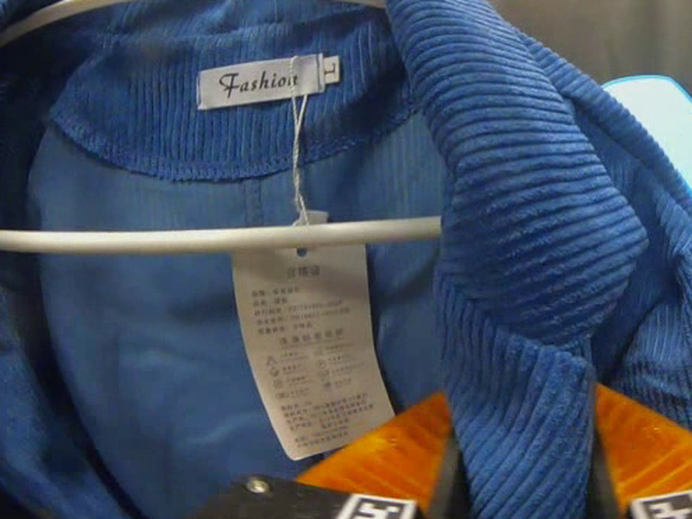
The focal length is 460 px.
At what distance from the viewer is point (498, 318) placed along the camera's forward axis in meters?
0.099

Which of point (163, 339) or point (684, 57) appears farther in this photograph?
point (684, 57)

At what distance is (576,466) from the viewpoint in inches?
3.45

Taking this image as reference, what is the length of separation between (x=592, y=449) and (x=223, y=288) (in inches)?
4.92

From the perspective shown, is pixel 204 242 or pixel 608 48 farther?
pixel 608 48

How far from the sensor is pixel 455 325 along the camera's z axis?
0.359 ft

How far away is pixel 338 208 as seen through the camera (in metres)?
0.152

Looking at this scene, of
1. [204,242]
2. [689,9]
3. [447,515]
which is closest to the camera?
[447,515]

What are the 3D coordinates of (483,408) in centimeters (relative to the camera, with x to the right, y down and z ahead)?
(3.1, 4.4, 10.5)

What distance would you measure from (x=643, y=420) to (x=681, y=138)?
0.552m

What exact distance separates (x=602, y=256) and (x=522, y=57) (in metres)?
0.061

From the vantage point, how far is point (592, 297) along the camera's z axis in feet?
0.298

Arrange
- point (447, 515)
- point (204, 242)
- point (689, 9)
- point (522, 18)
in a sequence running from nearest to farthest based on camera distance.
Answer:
point (447, 515), point (204, 242), point (689, 9), point (522, 18)

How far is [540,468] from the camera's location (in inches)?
3.55

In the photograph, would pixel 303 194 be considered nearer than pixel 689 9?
Yes

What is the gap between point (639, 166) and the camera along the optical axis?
5.13 inches

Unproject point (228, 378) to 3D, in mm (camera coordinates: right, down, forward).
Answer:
(-47, 50, 158)

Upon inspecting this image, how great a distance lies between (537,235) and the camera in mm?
89

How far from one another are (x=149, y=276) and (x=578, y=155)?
15.1 centimetres

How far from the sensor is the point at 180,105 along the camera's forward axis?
152mm

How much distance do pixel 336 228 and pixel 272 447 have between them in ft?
0.319

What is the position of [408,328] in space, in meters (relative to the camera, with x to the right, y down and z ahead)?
(0.021, 0.028, 0.157)

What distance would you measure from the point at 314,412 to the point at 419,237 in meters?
0.081
